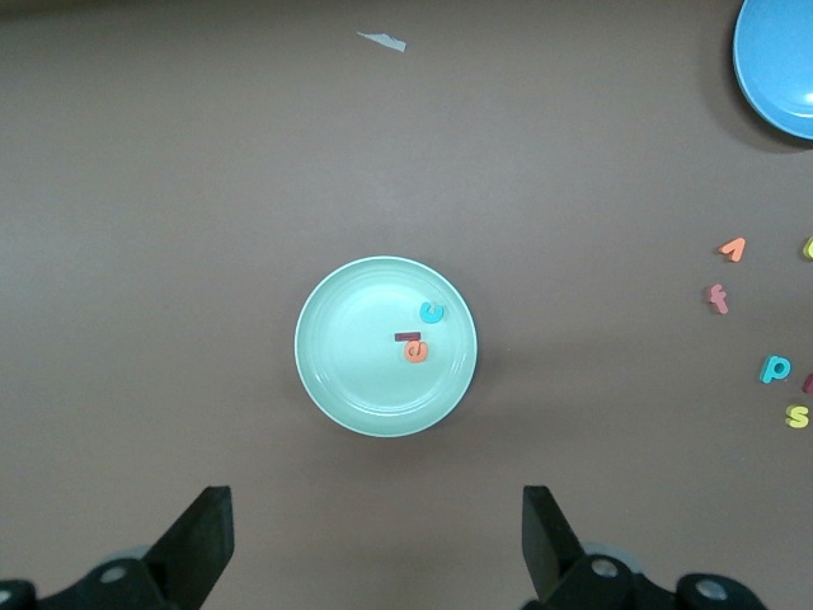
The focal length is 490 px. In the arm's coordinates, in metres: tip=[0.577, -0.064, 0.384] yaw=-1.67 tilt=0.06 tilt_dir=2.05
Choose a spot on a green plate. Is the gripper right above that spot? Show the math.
Green plate: pixel (357, 374)
Spot straight below the gripper: (419, 324)
Error right in the picture ≈ -0.070 m
Error up in the picture ≈ -0.055 m
Picture right, in the arm's axes = (cos(yaw), sin(yaw)) = (cos(-1.67), sin(-1.67)) = (-0.099, -0.995)
Picture up, in the arm's axes = (-sin(yaw), cos(yaw)) = (0.995, -0.099)
Move = error right · picture right + error up · picture up = -0.070 · (-0.099, -0.995) + (-0.055) · (0.995, -0.099) = (-0.048, 0.075) m
Goal = tip + move = (0.577, -0.064) + (-0.048, 0.075) = (0.529, 0.011) m
Length of the move = √((-0.048)² + 0.075²) = 0.089 m
Lined up (within 0.02 m)? 0.089 ≥ 0.02, so no
